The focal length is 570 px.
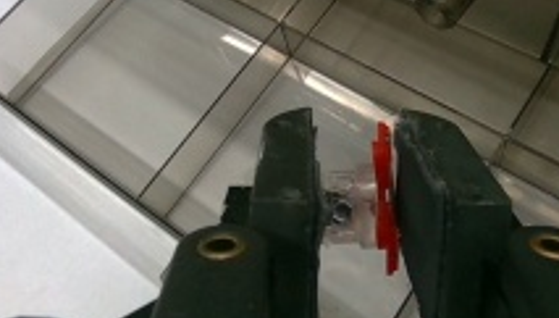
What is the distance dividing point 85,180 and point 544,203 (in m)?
0.135

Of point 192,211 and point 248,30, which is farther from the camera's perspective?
point 248,30

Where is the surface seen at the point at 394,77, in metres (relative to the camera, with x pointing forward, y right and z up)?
(0.173, 0.036, 0.025)

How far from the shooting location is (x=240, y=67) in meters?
0.186

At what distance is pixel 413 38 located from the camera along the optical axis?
177mm

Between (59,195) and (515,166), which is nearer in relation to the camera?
(515,166)

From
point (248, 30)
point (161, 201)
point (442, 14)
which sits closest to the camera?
point (442, 14)

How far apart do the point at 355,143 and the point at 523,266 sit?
0.104 meters

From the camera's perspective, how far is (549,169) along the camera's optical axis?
152 mm

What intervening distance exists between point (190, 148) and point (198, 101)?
0.017 meters

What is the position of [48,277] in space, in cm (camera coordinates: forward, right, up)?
(17.0, -6.6, -3.4)

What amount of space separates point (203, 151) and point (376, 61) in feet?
0.198

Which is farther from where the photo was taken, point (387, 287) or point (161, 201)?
point (161, 201)

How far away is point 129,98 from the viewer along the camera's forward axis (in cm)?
18.9

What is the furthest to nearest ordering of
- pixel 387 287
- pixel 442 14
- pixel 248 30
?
pixel 248 30, pixel 387 287, pixel 442 14

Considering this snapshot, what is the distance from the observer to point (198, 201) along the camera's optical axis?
0.555 feet

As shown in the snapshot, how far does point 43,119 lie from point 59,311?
0.211ft

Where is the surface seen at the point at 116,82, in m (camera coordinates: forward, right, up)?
(0.193, -0.054, 0.026)

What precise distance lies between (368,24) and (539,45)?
6.9cm

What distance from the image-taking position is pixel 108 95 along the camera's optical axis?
19.2 centimetres

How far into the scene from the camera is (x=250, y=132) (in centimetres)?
17.5

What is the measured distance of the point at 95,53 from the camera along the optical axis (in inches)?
7.87

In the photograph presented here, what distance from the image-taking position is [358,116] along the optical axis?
170 millimetres
